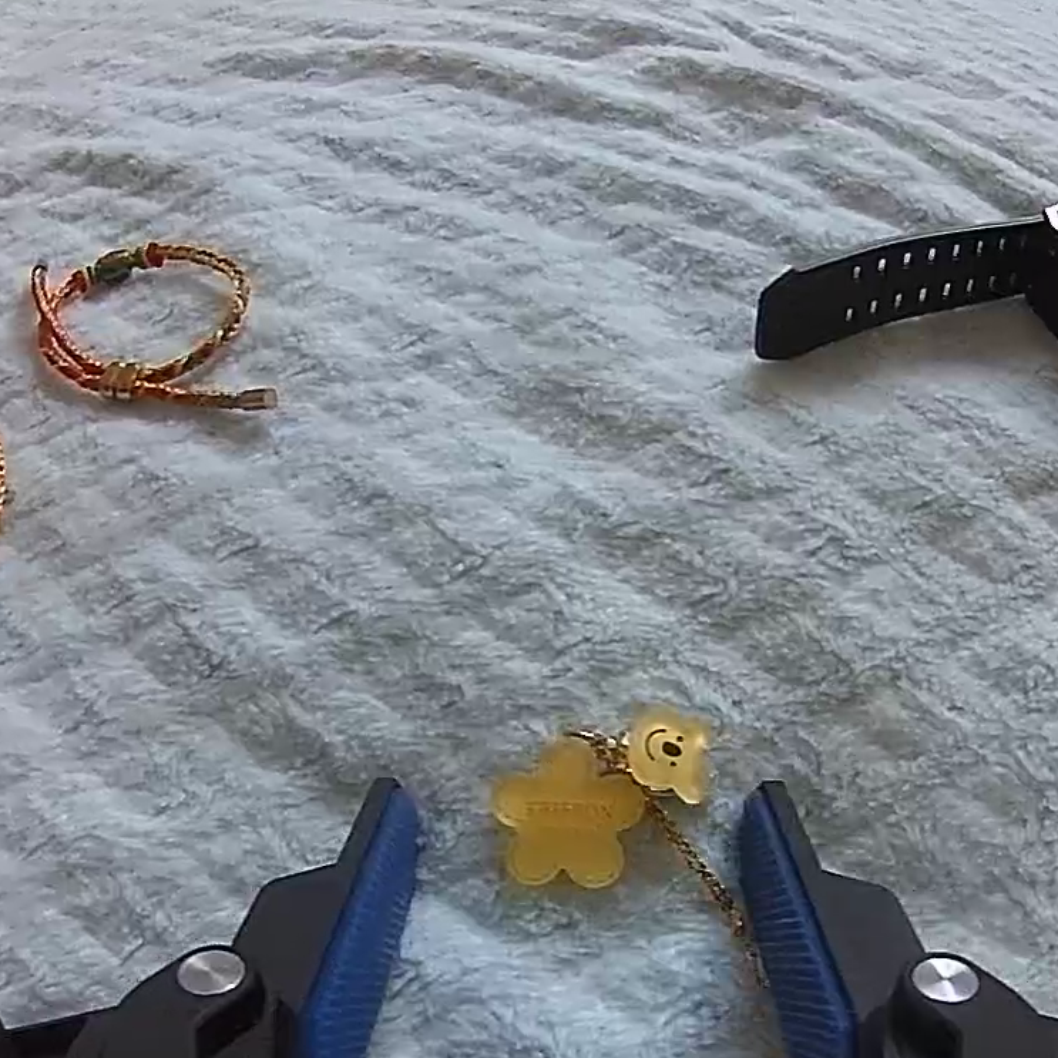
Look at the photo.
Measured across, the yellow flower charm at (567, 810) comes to 2.0 cm.
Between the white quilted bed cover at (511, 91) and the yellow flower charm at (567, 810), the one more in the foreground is the yellow flower charm.
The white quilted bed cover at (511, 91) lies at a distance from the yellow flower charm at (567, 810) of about 21.4 cm.
